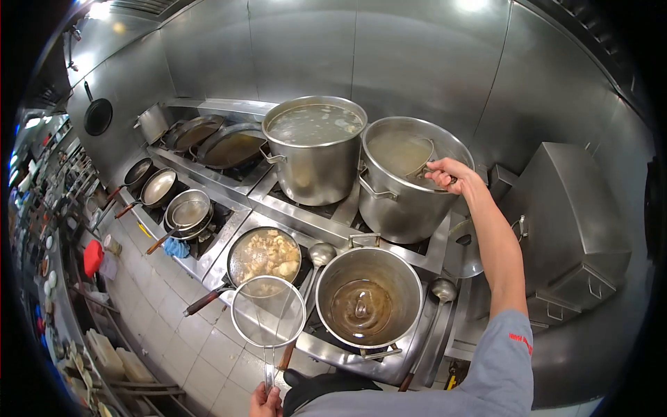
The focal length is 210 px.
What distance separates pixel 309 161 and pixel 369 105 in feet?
1.20

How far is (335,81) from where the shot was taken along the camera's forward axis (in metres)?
0.81

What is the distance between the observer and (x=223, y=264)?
79.9 cm

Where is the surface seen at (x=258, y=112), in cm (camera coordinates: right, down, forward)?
(-42.8, -54.0, 104.1)

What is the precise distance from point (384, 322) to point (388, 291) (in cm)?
12.1

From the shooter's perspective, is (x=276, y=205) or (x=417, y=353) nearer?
(x=417, y=353)

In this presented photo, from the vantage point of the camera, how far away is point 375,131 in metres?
0.64

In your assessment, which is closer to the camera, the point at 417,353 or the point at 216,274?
the point at 417,353

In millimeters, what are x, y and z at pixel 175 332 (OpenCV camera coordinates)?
(-1261, 958, 1103)

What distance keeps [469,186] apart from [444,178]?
2.57 inches

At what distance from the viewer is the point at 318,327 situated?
2.154ft

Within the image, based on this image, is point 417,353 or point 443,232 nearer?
point 417,353

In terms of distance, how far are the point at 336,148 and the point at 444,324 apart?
2.468ft

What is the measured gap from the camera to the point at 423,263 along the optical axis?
2.313ft

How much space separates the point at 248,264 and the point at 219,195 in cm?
49.2

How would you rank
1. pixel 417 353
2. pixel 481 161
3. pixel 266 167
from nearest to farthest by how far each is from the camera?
pixel 417 353 < pixel 481 161 < pixel 266 167

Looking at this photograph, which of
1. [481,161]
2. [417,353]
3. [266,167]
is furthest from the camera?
[266,167]

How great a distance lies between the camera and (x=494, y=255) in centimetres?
30.0

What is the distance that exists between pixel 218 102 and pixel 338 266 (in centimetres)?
124.8

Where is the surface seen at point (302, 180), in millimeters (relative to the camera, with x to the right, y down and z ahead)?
(-125, -110, 785)

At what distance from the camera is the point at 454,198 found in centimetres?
60.4

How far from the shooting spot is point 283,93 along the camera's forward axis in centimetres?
95.1

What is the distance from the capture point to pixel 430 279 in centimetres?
74.4
